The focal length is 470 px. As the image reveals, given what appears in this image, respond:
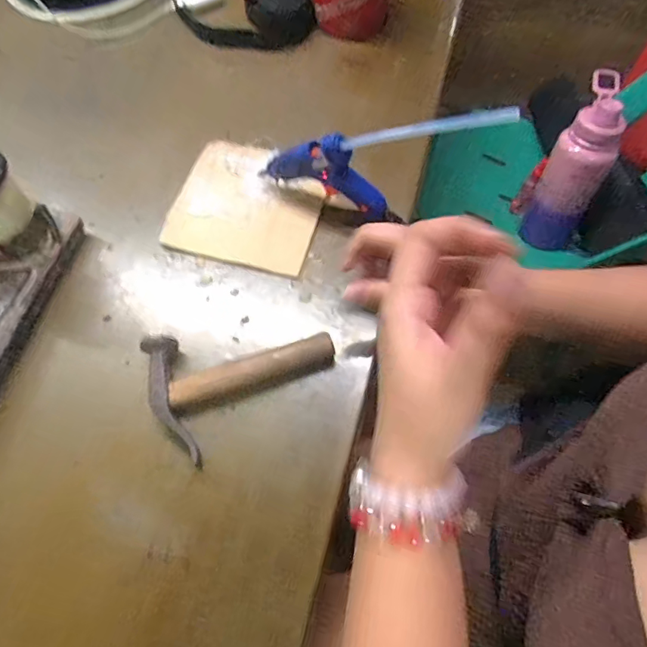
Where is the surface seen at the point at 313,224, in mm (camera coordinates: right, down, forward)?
(-11, -108, 521)

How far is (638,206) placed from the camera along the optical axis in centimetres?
81.4

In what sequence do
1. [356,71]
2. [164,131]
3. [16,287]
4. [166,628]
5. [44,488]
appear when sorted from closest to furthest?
1. [166,628]
2. [44,488]
3. [16,287]
4. [356,71]
5. [164,131]

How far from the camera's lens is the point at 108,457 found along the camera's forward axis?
0.417m

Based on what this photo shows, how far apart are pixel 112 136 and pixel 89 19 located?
0.508 ft

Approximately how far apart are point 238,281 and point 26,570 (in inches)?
12.21

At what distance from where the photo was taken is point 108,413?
1.428 ft

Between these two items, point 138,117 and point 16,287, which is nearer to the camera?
point 16,287

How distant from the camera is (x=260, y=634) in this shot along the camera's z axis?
1.194 feet

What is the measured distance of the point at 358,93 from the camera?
737mm

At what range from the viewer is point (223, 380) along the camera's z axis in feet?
1.383

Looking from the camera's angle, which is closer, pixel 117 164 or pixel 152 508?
pixel 152 508

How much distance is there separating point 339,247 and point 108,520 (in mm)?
338

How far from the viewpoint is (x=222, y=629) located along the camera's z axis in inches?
14.41

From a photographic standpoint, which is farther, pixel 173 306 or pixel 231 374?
pixel 173 306

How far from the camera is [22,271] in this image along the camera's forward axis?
0.471m

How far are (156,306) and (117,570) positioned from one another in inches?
9.58

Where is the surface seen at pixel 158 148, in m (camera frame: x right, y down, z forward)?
(-0.270, -0.286, 0.779)

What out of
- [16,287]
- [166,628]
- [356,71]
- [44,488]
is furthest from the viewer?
[356,71]

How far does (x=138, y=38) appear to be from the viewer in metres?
0.719

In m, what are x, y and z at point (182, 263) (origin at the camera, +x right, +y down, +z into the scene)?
(-0.152, -0.064, 0.510)

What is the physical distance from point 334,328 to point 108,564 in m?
0.283

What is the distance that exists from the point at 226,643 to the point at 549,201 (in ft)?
2.545
